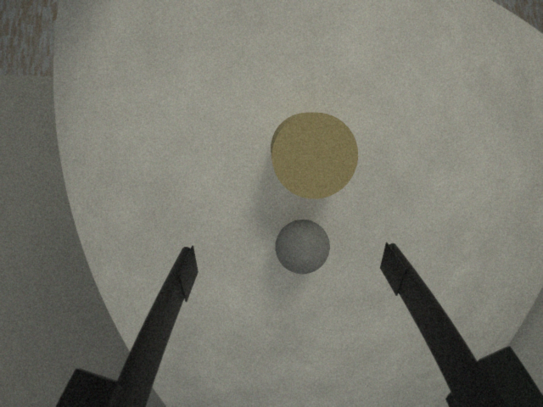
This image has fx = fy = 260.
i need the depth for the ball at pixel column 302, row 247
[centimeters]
Approx. 16.3 cm
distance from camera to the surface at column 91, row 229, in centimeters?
Approx. 19.6 cm
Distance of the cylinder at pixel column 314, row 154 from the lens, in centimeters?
Approx. 14.6 cm
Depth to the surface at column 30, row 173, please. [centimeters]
Approx. 35.3 cm
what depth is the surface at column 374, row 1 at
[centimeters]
Approx. 13.8 cm
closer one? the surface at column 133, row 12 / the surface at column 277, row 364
The surface at column 133, row 12
